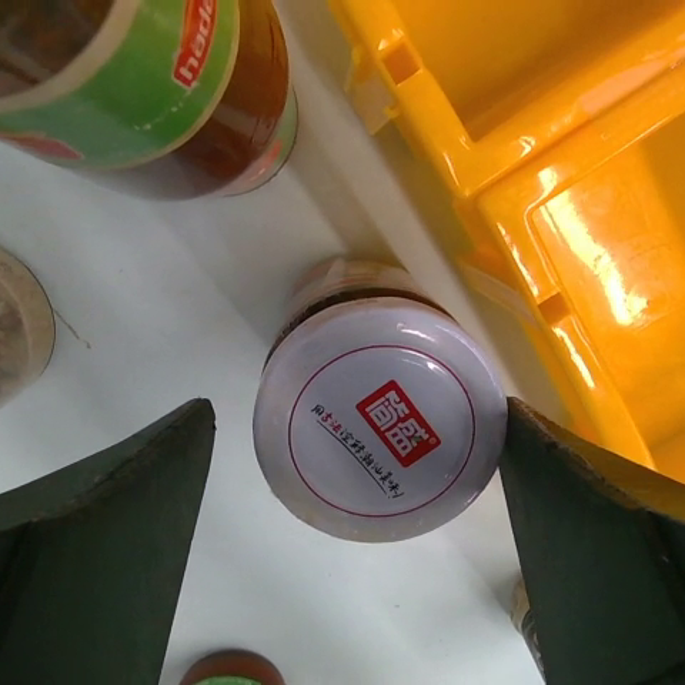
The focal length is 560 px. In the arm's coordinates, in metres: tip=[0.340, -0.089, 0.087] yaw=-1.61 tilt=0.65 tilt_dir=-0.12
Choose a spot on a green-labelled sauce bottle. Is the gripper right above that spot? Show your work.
Green-labelled sauce bottle: pixel (140, 86)
Where the gripper would land: (351, 413)
Error right in the image ≈ -0.027 m
Error up in the image ≈ 0.066 m
Image right, in the arm's axes = (cos(yaw), sin(yaw)) = (cos(-1.61), sin(-1.61)) = (-0.039, -0.999)
Image up, in the arm's axes = (-sin(yaw), cos(yaw)) = (0.999, -0.039)
Move = error right * image right + error up * image up = -0.027 * (-0.039, -0.999) + 0.066 * (0.999, -0.039) = (0.067, 0.024) m
Goal = tip + move = (0.340, -0.089) + (0.067, 0.024) = (0.407, -0.065) m
Length of the move = sqrt(0.067^2 + 0.024^2) = 0.071 m
Lined up (within 0.02 m)? 0.071 >= 0.02, so no
